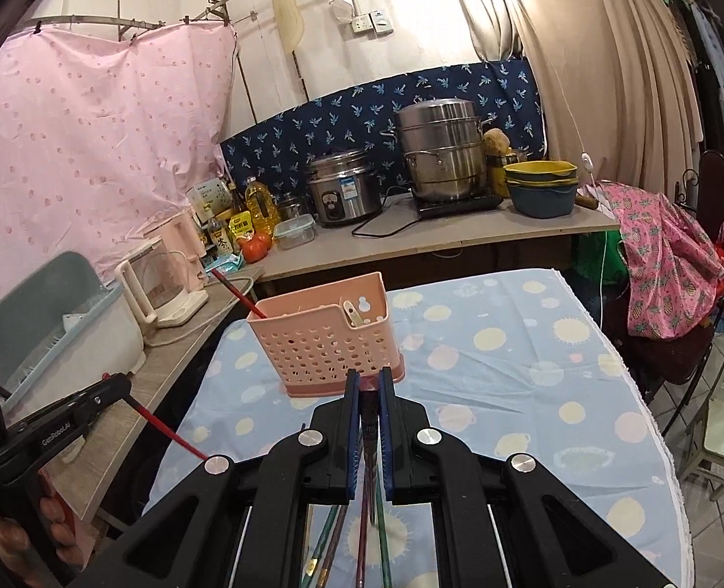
is the surface at [351, 55] behind the surface at [530, 195] depth-wise
Answer yes or no.
Yes

Range to the surface at [369, 315]? Tell me briefly.
It's about 437 mm away.

The surface at [337, 426] is how far from the camera? Tell me briefly.
80 mm from the camera.

Report the depth value at the surface at [178, 226]. Tell me briefly.
Around 762 mm.

